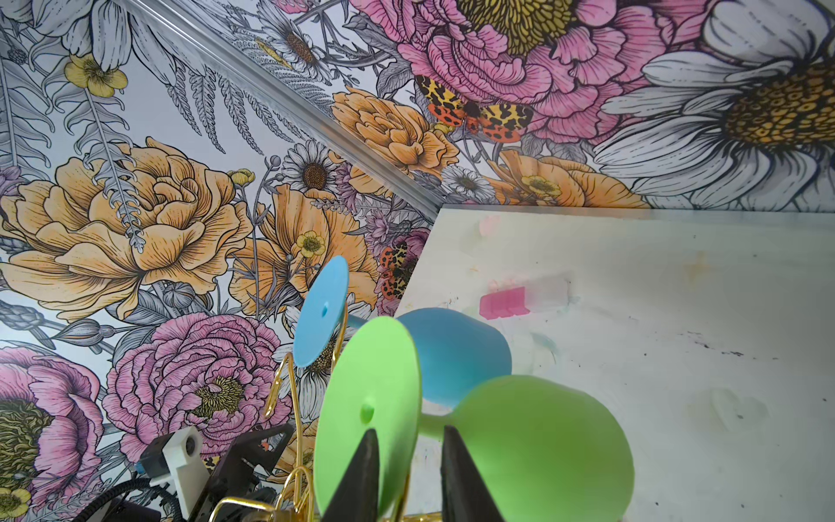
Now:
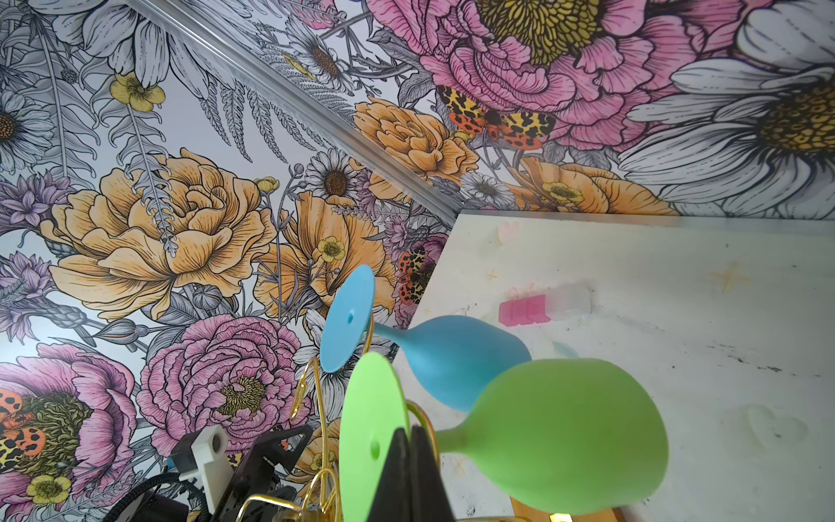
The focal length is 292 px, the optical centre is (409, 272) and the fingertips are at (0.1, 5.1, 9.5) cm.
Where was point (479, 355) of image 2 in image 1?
[460, 348]
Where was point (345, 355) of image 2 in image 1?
[318, 349]
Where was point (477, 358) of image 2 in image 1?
[458, 351]
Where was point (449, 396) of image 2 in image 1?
[432, 389]
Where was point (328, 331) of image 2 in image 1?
[301, 325]
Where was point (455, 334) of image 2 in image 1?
[437, 327]
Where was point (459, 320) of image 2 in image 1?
[441, 313]
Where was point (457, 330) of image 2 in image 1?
[438, 323]
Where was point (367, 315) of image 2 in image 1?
[341, 307]
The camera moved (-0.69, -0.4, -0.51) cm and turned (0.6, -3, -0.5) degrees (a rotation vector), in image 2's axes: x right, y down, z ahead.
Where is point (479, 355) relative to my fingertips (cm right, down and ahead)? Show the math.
Match in image 1: (460, 348)
Lens distortion: small
Without the rotation = (460, 348) rotated by (-0.6, 3, 0.5) degrees = (475, 353)
Parallax in x = 475 - 479 = -4 px, too small to triangulate
Depth ≈ 24.4 cm
Right of the camera ≈ 5.8 cm
Down from the camera ≈ 6.4 cm
Offset = (right, down, depth) - fingertips = (5.8, 6.4, 24.4) - (0.1, 5.1, 9.5) = (5.7, 1.3, 14.9) cm
Is that point where the fingertips would close? no
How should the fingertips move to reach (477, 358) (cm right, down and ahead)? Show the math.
Match in image 1: (458, 351)
Lens distortion: small
Without the rotation = (458, 351) rotated by (-0.6, 3, 0.5) degrees = (473, 356)
Parallax in x = 473 - 477 = -4 px, too small to triangulate
Depth ≈ 24.3 cm
Right of the camera ≈ 5.6 cm
Down from the camera ≈ 6.6 cm
Offset = (right, down, depth) - fingertips = (5.6, 6.6, 24.3) - (0.1, 5.1, 9.5) = (5.5, 1.5, 14.8) cm
Is that point where the fingertips would close? no
